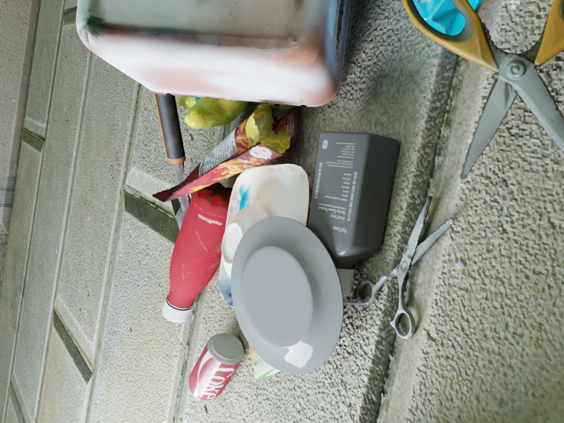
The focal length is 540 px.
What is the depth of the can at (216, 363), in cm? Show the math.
Edges: (234, 335), (196, 397)
Physical size parallel to the image plane ≈ 10.3 cm
Size in pixels = √((234 − 196)² + (397 − 335)²) = 73 px
Distance = focal length × physical size / size in pixels = 540 × 10.3 / 73 = 76.2 cm
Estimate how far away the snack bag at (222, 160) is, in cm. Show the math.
Edges: (169, 201), (283, 105)
Physical size parallel to the image plane ≈ 20.0 cm
Size in pixels = √((283 − 169)² + (201 − 105)²) = 149 px
Distance = focal length × physical size / size in pixels = 540 × 20.0 / 149 = 72.5 cm
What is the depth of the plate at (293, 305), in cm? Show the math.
Edges: (284, 216), (285, 373)
Physical size parallel to the image plane ≈ 17.5 cm
Size in pixels = √((285 − 284)² + (373 − 216)²) = 157 px
Distance = focal length × physical size / size in pixels = 540 × 17.5 / 157 = 60.2 cm
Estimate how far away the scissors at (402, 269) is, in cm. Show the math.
Edges: (431, 196), (358, 305)
Physical size parallel to the image plane ≈ 13.2 cm
Size in pixels = √((431 − 358)² + (305 − 196)²) = 131 px
Distance = focal length × physical size / size in pixels = 540 × 13.2 / 131 = 54.4 cm
